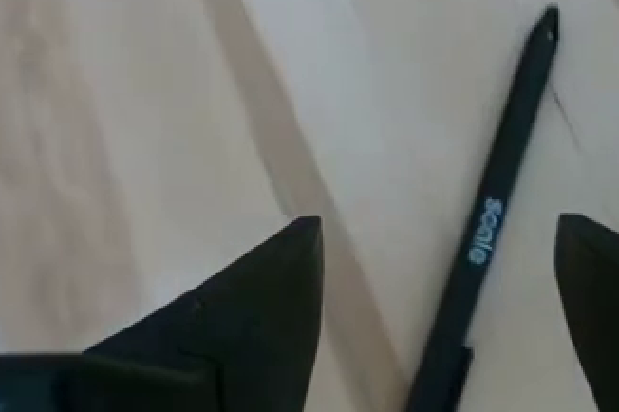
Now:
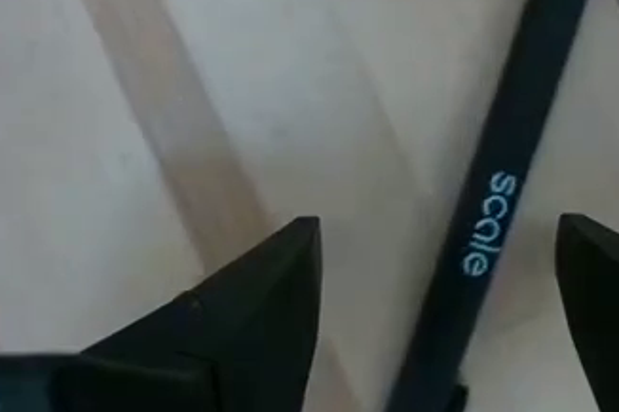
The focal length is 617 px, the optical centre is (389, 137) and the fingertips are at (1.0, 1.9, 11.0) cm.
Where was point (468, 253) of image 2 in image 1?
[472, 248]
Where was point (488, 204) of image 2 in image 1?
[484, 217]
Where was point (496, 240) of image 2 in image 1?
[491, 241]
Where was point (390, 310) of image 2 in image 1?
[423, 289]
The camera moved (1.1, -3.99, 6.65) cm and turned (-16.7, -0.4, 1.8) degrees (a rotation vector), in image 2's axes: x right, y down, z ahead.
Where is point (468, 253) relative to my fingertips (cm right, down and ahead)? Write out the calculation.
Match in image 1: (472, 248)
Lens distortion: small
Corrected for the turn = (472, 248) rotated by (16.7, 0.4, -1.8) degrees = (476, 64)
Shift in y = 64 - 253 = -189 px
Pixels from centre = 64 - 137 = -73 px
Depth = (focal length · move down - pixels from centre · move ahead) / shift = (617 · (-3.99) - (-73) · 6.65) / (-189) = (-2461.83 - (-485.45)) / (-189) = -1976.38 / (-189) = 10.5 cm
Right of the camera = (x - centre x) · depth / focal length = (468 - 389) · 10.5 / 617 = 1.3 cm
Down from the camera = (y - centre y) · depth / focal length = (253 - 137) · 10.5 / 617 = 2.0 cm
Offset = (right, down, depth) - fingertips = (1.3, 2.0, 10.5) - (1.0, 1.9, 11.0) = (0.3, 0.1, -0.5) cm
Between the fingers? yes
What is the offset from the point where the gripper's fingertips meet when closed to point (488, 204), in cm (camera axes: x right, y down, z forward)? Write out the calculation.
Match in image 1: (484, 217)
Lens distortion: small
Corrected for the turn = (484, 217) rotated by (16.7, 0.4, -1.8) degrees = (489, 33)
Shift in y = 33 - 204 = -171 px
Pixels from centre = 33 - 137 = -104 px
Depth = (focal length · move down - pixels from centre · move ahead) / shift = (617 · (-3.99) - (-104) · 6.65) / (-171) = (-2461.83 - (-691.6)) / (-171) = -1770.23 / (-171) = 10.4 cm
Right of the camera = (x - centre x) · depth / focal length = (488 - 389) · 10.4 / 617 = 1.7 cm
Down from the camera = (y - centre y) · depth / focal length = (204 - 137) · 10.4 / 617 = 1.1 cm
Offset = (right, down, depth) - fingertips = (1.7, 1.1, 10.4) - (1.0, 1.9, 11.0) = (0.7, -0.8, -0.6) cm
Between the fingers? yes
